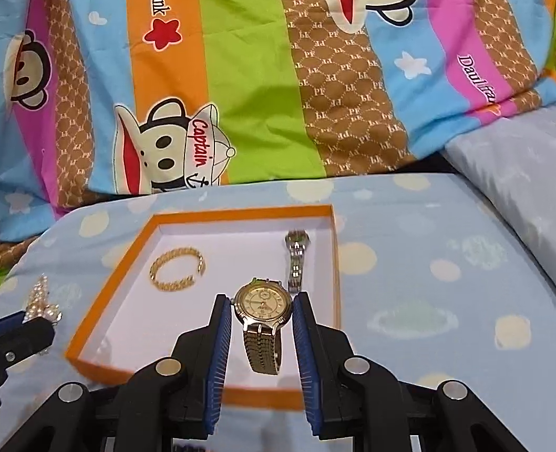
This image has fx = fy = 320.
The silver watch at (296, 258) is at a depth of 0.310 m.
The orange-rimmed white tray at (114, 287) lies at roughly 0.281 m from the camera.
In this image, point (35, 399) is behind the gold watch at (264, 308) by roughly 0.081 m.
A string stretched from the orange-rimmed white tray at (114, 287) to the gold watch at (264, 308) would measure 0.224 m.
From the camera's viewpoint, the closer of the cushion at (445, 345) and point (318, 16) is the cushion at (445, 345).
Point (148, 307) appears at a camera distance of 0.285 m.
